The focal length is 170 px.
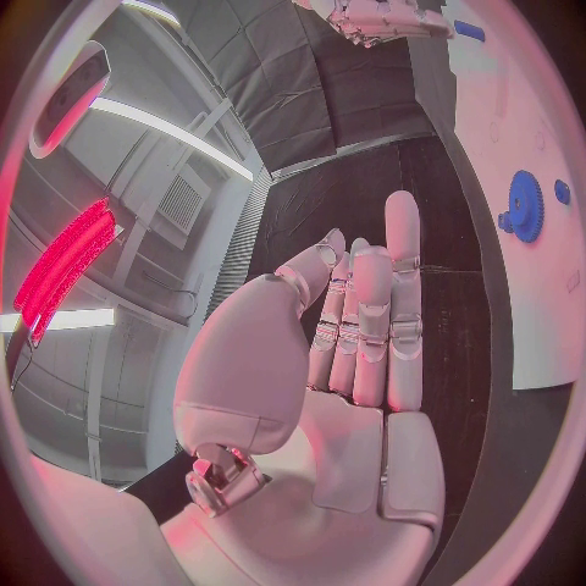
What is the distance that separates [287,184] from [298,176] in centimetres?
11.3

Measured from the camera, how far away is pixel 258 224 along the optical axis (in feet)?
4.449

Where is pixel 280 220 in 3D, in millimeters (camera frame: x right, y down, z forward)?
(-122, -450, 1214)

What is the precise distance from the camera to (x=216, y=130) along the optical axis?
6.005 ft

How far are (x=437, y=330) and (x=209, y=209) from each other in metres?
2.312

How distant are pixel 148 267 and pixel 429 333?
230.1 cm

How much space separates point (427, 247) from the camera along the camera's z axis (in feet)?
2.160

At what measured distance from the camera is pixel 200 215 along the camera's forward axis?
1737mm

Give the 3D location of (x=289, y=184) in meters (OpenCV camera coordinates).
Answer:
(-0.054, -0.752, 1.315)

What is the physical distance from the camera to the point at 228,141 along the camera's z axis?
1.970 metres

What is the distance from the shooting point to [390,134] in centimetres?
89.2

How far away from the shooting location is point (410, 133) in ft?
2.673

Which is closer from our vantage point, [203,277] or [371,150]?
[371,150]

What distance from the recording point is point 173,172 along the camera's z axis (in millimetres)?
1274

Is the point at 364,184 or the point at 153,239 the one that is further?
the point at 153,239

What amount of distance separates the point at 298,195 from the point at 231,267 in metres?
0.735

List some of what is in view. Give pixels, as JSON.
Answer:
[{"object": "gear", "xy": [526, 205]}]
